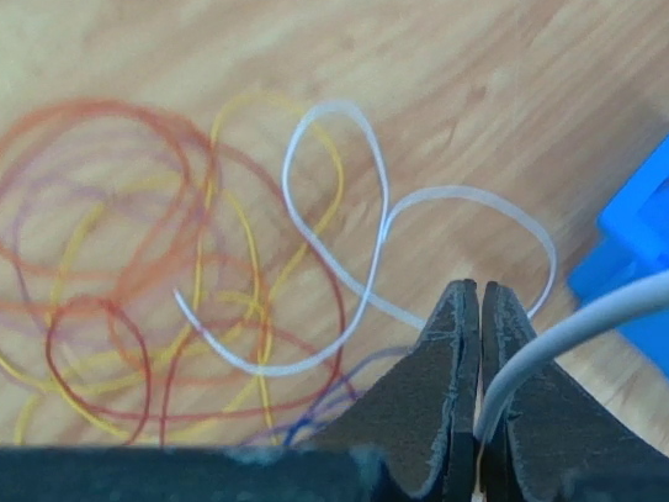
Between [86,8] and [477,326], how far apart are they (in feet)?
1.380

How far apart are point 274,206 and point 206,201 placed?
3.5cm

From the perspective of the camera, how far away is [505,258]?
44.2 cm

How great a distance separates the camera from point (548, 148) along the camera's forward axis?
0.464 metres

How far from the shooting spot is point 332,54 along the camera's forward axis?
477 millimetres

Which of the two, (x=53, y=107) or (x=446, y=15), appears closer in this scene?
(x=53, y=107)

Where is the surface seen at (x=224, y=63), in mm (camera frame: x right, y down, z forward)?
(-61, -108, 472)

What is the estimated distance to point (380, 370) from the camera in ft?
1.382

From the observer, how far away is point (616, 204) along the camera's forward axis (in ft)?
1.096

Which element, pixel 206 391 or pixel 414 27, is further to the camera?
pixel 414 27

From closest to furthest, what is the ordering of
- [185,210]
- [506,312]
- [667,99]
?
1. [506,312]
2. [185,210]
3. [667,99]

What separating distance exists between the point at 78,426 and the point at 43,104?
0.172 m

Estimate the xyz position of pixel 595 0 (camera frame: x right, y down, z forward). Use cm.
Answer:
(17.1, -16.5, 49.9)

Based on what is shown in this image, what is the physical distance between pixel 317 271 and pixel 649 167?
18.3 centimetres

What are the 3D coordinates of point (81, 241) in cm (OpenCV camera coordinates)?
(-12.5, -0.6, 43.7)

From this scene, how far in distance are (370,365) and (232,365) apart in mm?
69

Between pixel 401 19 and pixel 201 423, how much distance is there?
0.259 meters

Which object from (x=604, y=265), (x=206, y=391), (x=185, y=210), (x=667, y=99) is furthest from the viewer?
(x=667, y=99)

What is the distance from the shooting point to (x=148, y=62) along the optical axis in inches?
18.51

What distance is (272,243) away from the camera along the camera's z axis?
17.31 inches

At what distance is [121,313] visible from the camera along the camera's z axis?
42.6 cm

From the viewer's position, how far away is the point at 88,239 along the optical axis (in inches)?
17.22

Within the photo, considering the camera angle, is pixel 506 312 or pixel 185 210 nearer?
pixel 506 312
